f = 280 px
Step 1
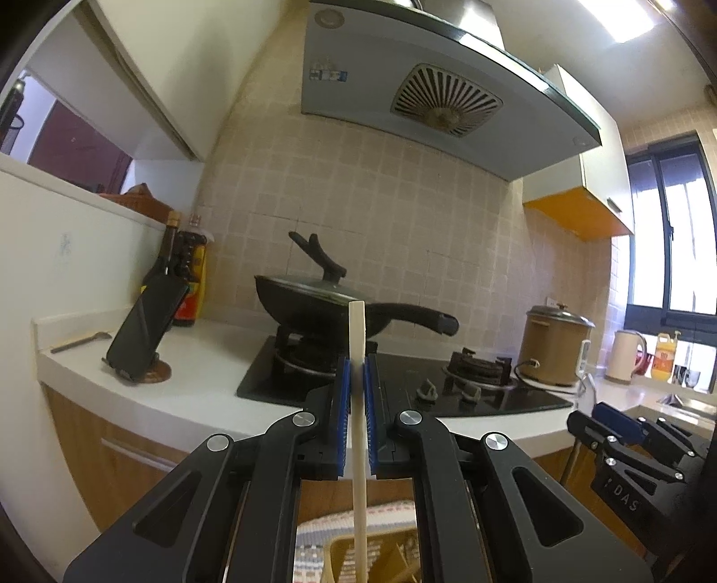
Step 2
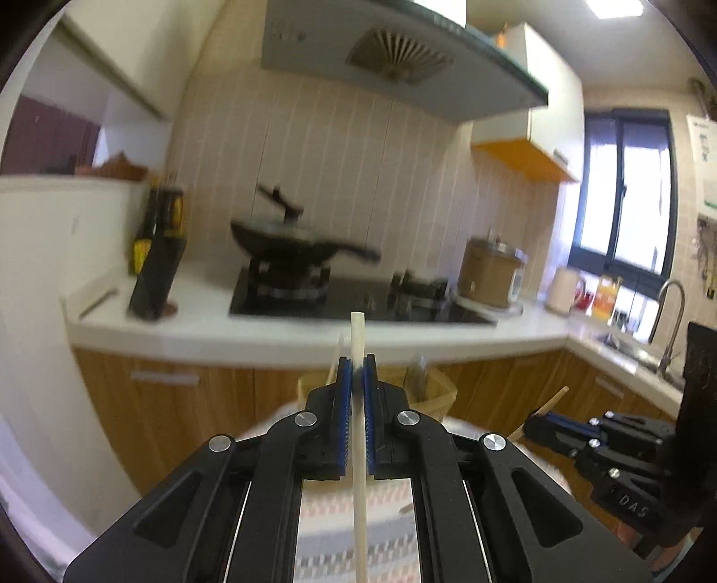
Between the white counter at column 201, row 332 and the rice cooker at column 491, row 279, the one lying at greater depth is the rice cooker.
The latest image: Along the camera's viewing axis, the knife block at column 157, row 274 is 0.402 m out.
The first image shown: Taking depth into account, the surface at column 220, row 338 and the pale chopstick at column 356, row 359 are 0.583 m apart.
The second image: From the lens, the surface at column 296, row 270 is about 0.689 m away.
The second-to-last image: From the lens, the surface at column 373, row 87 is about 0.660 m away.
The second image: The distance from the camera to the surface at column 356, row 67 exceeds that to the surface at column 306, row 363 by 0.261 m.
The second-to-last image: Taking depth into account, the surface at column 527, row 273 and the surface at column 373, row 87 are 0.933 m apart.
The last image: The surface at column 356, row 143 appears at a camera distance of 0.931 m.
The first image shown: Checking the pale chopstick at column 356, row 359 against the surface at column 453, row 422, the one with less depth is the pale chopstick at column 356, row 359.
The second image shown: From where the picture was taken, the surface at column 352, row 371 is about 0.122 m away.
